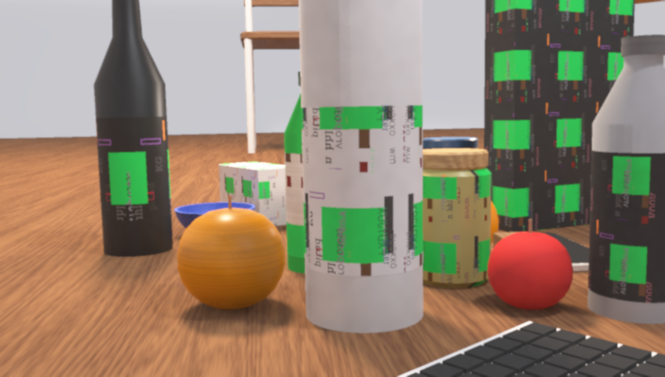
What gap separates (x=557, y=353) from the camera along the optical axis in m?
0.361

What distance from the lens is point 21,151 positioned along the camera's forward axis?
118.07 inches

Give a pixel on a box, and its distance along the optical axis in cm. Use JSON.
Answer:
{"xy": [256, 188], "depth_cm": 86.8}

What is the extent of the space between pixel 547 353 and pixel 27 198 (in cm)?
112.6

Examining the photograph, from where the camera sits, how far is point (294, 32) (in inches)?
97.95

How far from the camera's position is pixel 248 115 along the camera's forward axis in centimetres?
251.3

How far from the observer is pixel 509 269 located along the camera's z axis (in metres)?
0.479

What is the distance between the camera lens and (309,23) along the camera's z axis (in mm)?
446

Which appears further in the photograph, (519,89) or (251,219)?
(519,89)

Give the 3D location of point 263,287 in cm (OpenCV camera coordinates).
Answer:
(-5.2, 7.4, 49.3)

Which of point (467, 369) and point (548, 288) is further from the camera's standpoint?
point (548, 288)

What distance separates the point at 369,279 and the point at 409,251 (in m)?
0.035

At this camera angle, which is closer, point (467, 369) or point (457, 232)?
point (467, 369)

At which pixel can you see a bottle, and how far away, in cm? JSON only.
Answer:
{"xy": [630, 190], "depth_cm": 45.4}

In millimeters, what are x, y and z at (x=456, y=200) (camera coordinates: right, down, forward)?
(104, 10, 545)

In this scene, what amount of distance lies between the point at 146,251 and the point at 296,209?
0.199 metres

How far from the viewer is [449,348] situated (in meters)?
0.420

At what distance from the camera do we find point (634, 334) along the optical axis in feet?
1.442

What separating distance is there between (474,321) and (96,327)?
274 mm
